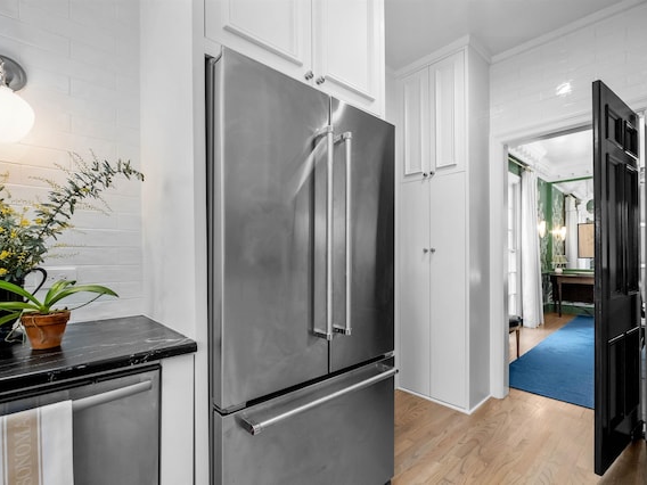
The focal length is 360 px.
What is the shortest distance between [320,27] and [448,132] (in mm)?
1576

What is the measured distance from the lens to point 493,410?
2.69m

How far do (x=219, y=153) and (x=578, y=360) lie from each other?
4371mm

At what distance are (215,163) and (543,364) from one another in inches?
157

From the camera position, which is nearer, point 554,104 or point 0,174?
point 0,174

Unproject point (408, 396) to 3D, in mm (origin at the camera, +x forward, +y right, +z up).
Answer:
(2956, 703, -1276)

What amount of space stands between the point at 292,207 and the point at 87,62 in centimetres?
116

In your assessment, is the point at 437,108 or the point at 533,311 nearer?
the point at 437,108

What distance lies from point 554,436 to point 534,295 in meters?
3.82

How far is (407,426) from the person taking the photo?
246cm

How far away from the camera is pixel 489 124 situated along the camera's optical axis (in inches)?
116

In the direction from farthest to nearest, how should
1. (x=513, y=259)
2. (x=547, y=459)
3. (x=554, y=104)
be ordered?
(x=513, y=259), (x=554, y=104), (x=547, y=459)

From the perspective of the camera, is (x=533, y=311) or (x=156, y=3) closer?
(x=156, y=3)

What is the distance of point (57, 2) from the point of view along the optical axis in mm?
1502

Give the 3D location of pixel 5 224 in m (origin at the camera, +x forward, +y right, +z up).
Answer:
(1.18, -1.03, 0.06)

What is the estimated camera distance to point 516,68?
2.83 m

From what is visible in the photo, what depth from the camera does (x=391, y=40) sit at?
2.74 metres

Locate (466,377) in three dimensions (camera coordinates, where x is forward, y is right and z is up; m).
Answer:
(2.64, 1.06, -1.00)

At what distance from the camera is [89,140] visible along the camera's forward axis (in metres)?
1.59

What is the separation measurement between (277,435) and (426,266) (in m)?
1.99

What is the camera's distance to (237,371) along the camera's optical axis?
1167mm

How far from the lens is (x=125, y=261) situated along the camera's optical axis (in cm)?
167

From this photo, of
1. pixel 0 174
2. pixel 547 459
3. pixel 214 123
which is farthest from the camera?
pixel 547 459
